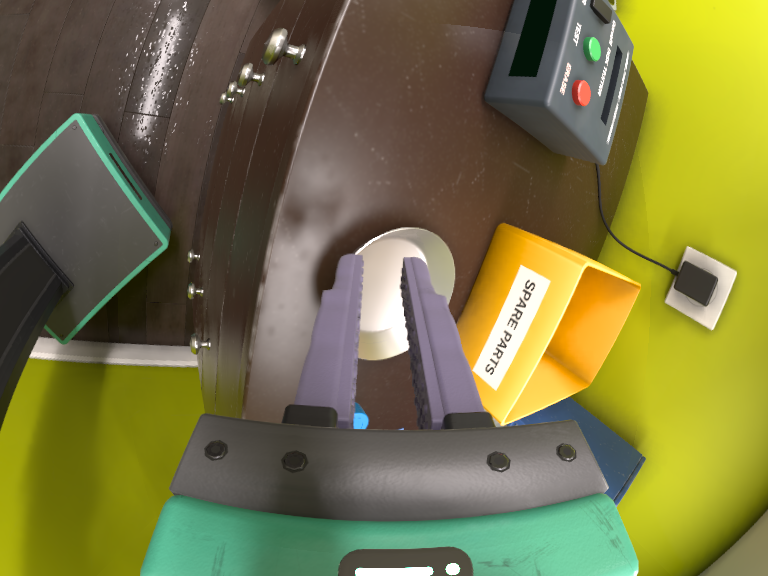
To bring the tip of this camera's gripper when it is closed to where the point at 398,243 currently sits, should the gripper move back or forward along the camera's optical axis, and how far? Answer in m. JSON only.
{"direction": "forward", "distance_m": 0.063}

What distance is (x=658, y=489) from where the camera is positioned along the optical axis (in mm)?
310

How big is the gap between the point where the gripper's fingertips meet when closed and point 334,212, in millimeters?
55

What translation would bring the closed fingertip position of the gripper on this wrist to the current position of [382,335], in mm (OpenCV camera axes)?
(0, 45, 89)

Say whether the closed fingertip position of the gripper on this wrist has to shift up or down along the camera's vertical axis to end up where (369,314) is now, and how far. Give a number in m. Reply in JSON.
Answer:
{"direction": "down", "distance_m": 0.028}

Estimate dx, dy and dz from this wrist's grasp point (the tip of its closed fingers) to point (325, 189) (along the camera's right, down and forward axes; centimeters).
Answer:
(-3.3, -4.8, 2.0)

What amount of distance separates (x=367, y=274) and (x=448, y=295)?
67 mm

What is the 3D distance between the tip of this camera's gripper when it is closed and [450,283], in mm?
97

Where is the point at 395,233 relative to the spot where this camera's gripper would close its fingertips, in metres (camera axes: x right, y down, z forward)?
(0.008, -0.026, 0.047)

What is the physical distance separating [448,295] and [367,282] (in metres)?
0.07

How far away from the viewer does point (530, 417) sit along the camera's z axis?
36.1 centimetres

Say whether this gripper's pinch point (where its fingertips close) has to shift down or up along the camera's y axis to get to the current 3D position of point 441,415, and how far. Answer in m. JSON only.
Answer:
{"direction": "down", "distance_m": 0.040}

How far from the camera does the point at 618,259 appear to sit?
1.364 feet

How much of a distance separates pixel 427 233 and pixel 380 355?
0.10 meters

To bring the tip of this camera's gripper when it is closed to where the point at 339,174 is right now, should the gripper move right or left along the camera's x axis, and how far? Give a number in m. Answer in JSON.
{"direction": "left", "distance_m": 0.025}

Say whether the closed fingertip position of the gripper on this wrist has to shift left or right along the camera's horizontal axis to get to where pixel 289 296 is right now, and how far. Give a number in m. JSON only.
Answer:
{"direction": "left", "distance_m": 0.058}

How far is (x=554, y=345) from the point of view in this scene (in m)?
0.43

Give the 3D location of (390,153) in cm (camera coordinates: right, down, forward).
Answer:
(0.4, -8.3, 19.8)

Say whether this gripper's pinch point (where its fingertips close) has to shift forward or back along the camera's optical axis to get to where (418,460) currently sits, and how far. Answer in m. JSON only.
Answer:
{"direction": "back", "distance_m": 0.113}

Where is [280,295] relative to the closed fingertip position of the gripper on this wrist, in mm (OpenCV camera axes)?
(-63, 13, 35)
